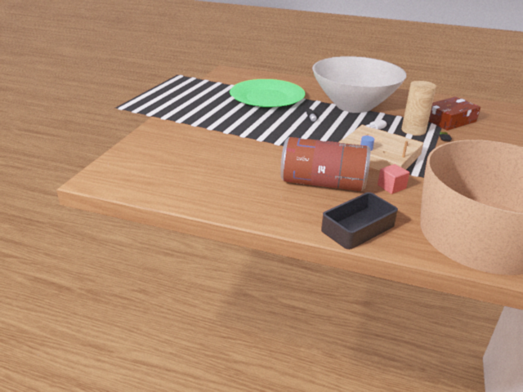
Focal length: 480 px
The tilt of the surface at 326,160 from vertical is 37 degrees.
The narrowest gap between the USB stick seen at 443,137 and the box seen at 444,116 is 2.1 centimeters.
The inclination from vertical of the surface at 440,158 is 3 degrees.
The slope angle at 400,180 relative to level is 89 degrees.
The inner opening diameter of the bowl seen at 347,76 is 17.4 centimeters.
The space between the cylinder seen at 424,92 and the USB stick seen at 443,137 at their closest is 2.4 centimeters.
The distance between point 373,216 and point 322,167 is 9.6 centimeters.
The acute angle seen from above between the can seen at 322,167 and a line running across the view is 12 degrees.
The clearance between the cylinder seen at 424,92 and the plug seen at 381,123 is 2.9 centimeters.
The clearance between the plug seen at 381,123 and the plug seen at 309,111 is 9.2 centimeters.
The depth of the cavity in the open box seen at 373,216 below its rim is 2.3 centimeters.
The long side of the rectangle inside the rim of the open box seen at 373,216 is 8.5 centimeters.
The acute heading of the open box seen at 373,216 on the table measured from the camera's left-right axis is 37 degrees.
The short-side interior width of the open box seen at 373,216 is 4.7 centimeters.
